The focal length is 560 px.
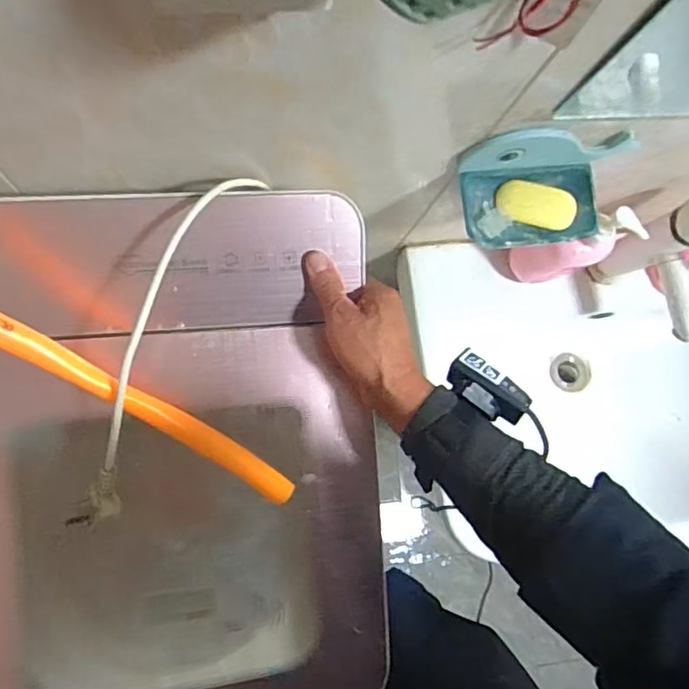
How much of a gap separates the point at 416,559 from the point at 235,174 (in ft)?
4.202

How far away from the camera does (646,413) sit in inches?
38.41

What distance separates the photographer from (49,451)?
493mm

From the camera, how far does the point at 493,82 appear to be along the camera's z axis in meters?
0.414

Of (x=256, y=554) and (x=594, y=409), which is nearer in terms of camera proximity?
(x=256, y=554)

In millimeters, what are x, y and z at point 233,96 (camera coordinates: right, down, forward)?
(-78, -172, 390)

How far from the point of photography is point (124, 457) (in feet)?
1.704

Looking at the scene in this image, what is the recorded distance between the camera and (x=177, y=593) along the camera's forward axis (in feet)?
1.728

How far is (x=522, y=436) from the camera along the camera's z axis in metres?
1.062

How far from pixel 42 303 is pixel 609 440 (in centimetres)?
94.5

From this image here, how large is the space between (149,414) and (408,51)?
0.319 meters

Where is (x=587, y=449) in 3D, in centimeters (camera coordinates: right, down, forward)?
(44.5, 19.4, 106.0)

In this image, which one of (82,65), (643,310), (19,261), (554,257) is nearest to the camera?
(82,65)

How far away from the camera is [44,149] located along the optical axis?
0.410m

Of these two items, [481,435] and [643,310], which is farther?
[643,310]

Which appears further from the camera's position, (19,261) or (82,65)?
(19,261)

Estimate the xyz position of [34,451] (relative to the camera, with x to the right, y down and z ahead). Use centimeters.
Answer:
(-28.1, 9.7, 48.8)

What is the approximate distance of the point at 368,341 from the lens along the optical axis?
1.516 ft

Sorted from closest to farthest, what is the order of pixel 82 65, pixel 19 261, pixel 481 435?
1. pixel 82 65
2. pixel 481 435
3. pixel 19 261

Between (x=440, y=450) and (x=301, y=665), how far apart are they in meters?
0.264

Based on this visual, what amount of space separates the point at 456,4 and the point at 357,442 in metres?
0.393

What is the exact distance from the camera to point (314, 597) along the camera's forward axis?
0.526 meters

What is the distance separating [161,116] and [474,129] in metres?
0.256
